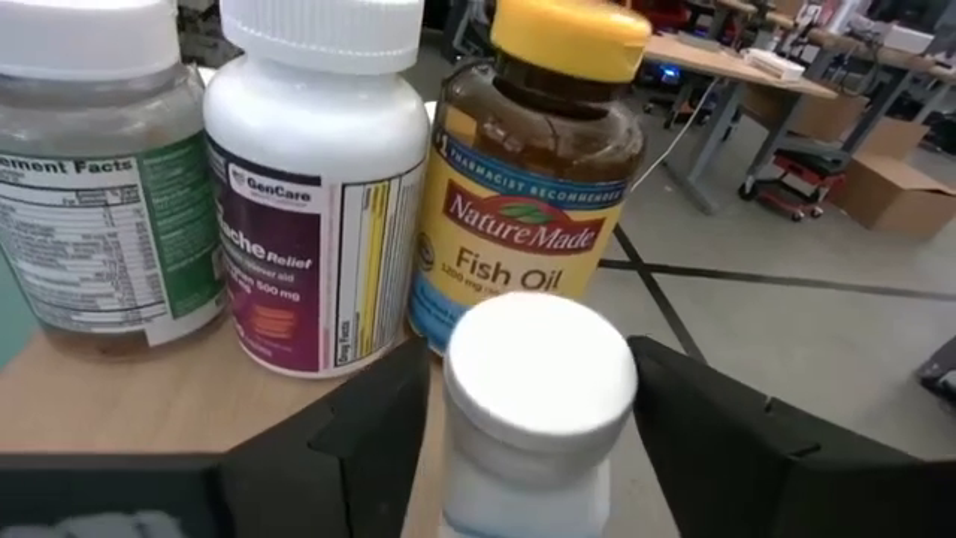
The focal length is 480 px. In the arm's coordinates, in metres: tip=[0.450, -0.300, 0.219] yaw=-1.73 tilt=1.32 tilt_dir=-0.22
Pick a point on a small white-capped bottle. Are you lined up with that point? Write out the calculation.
Small white-capped bottle: pixel (534, 392)
Going straight down, the gripper lands at: (526, 353)
Gap right in the picture ~ -0.003 m
Gap up in the picture ~ -0.020 m
Picture right, in the arm's axes = (cos(yaw), sin(yaw)) = (cos(-1.73), sin(-1.73)) = (-0.159, -0.987)
Picture up, in the arm's axes = (-sin(yaw), cos(yaw)) = (0.987, -0.159)
Move = gap right * picture right + gap up * picture up = -0.003 * (-0.159, -0.987) + (-0.020) * (0.987, -0.159) = (-0.019, 0.006) m
Goal = tip + move = (0.450, -0.300) + (-0.019, 0.006) = (0.431, -0.294) m
Length of the move = sqrt((-0.019)**2 + 0.006**2) = 0.01992 m
Lined up (within 0.02 m)? 0.01992 < 0.02, so yes
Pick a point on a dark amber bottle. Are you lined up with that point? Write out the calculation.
Dark amber bottle: pixel (534, 178)
Going straight down, the gripper lands at: (526, 353)
Gap right in the picture ~ 0.002 m
Gap up in the picture ~ 0.058 m
Picture right, in the arm's axes = (cos(yaw), sin(yaw)) = (cos(-1.73), sin(-1.73)) = (-0.159, -0.987)
Picture up, in the arm's axes = (-sin(yaw), cos(yaw)) = (0.987, -0.159)
Move = gap right * picture right + gap up * picture up = 0.002 * (-0.159, -0.987) + 0.058 * (0.987, -0.159) = (0.057, -0.011) m
Goal = tip + move = (0.450, -0.300) + (0.057, -0.011) = (0.507, -0.311) m
Length of the move = sqrt(0.057**2 + (-0.011)**2) = 0.058 m
Lined up (within 0.02 m)? 0.058 >= 0.02, so no
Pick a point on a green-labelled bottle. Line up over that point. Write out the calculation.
Green-labelled bottle: pixel (96, 195)
Going straight down, the gripper lands at: (526, 353)
Gap right in the picture ~ -0.119 m
Gap up in the picture ~ 0.043 m
Picture right, in the arm's axes = (cos(yaw), sin(yaw)) = (cos(-1.73), sin(-1.73)) = (-0.159, -0.987)
Picture up, in the arm's axes = (-sin(yaw), cos(yaw)) = (0.987, -0.159)
Move = gap right * picture right + gap up * picture up = -0.119 * (-0.159, -0.987) + 0.043 * (0.987, -0.159) = (0.061, 0.111) m
Goal = tip + move = (0.450, -0.300) + (0.061, 0.111) = (0.511, -0.189) m
Length of the move = sqrt(0.061**2 + 0.111**2) = 0.127 m
Lined up before moving (within 0.02 m)? 0.127 >= 0.02, so no
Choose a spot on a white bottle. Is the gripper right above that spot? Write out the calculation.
White bottle: pixel (312, 195)
Going straight down, the gripper lands at: (526, 353)
Gap right in the picture ~ -0.060 m
Gap up in the picture ~ 0.044 m
Picture right, in the arm's axes = (cos(yaw), sin(yaw)) = (cos(-1.73), sin(-1.73)) = (-0.159, -0.987)
Picture up, in the arm's axes = (-sin(yaw), cos(yaw)) = (0.987, -0.159)
Move = gap right * picture right + gap up * picture up = -0.060 * (-0.159, -0.987) + 0.044 * (0.987, -0.159) = (0.053, 0.052) m
Goal = tip + move = (0.450, -0.300) + (0.053, 0.052) = (0.503, -0.248) m
Length of the move = sqrt(0.053**2 + 0.052**2) = 0.074 m
Lined up (within 0.02 m)? 0.074 >= 0.02, so no
